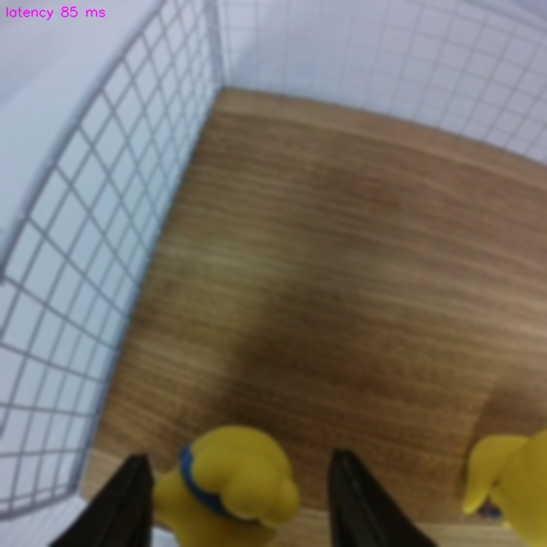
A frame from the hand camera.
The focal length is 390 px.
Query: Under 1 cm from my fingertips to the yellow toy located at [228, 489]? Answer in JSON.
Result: {"result": false}
